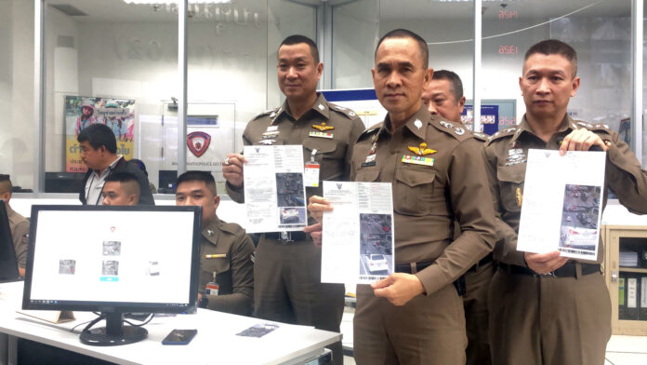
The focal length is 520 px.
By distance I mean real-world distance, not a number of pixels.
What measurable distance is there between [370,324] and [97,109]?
476 centimetres

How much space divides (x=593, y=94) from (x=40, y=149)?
544cm

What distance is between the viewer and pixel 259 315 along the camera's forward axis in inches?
91.4

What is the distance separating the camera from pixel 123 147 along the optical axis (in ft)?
17.8

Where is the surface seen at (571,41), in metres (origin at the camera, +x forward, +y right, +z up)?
(4.86, 2.32, 1.32)

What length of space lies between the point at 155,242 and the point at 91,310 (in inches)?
12.3

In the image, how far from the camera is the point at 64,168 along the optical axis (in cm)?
541

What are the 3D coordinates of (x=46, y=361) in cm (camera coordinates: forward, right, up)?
(225, -120, -78)

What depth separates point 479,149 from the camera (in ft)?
5.37

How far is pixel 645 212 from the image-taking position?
1.82m

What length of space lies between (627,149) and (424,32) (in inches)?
172

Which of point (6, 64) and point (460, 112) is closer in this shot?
point (460, 112)

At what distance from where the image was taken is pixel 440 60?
5855mm

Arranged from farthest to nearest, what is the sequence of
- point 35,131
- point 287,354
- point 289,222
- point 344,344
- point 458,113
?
point 35,131
point 344,344
point 458,113
point 289,222
point 287,354

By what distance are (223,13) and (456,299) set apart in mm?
4806

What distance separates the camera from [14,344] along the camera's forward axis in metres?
2.11

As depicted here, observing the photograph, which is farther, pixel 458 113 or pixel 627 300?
pixel 627 300

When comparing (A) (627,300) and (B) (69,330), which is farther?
(A) (627,300)

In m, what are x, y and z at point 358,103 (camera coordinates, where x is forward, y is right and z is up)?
(4.07, 0.27, 0.62)

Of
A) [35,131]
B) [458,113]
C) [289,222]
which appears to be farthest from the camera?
[35,131]

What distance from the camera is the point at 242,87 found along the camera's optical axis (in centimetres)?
580

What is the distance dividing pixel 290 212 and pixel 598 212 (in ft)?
3.59

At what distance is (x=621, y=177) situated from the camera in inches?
69.6
